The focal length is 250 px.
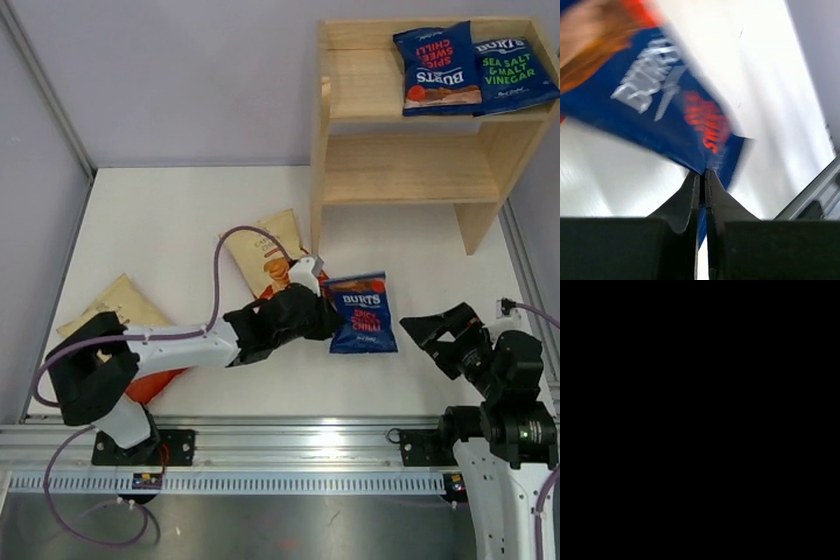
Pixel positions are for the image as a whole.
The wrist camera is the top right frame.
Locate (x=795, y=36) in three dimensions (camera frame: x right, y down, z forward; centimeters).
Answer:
(20.2, -21.9, 52.2)

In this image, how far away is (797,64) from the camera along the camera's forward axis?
511 millimetres

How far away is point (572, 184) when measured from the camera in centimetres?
23.2

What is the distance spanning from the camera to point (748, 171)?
37.5 cm

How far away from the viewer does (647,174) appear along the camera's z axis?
0.910 feet

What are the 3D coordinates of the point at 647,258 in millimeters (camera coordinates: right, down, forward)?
(-7, 15, 31)

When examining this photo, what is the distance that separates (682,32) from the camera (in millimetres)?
339

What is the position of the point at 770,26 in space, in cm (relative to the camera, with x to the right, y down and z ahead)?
(13.5, -21.6, 47.2)

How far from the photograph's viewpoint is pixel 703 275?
11.0cm

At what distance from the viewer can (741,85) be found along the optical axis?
39.4cm

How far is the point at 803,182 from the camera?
459 mm

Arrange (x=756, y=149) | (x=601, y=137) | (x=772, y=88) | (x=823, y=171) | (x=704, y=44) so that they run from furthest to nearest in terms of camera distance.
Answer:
(x=823, y=171), (x=772, y=88), (x=756, y=149), (x=704, y=44), (x=601, y=137)

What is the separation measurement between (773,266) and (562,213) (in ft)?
0.79

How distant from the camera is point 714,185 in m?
0.11

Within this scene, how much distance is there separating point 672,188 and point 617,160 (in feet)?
0.23

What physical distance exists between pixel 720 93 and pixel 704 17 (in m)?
0.12

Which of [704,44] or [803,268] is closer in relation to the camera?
[803,268]

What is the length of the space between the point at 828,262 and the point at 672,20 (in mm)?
352

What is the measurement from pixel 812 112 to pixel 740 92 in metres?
0.22

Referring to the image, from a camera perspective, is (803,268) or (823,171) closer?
(803,268)

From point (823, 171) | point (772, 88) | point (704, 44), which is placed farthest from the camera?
point (823, 171)

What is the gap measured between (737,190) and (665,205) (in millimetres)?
276

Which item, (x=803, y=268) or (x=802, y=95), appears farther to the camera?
(x=802, y=95)
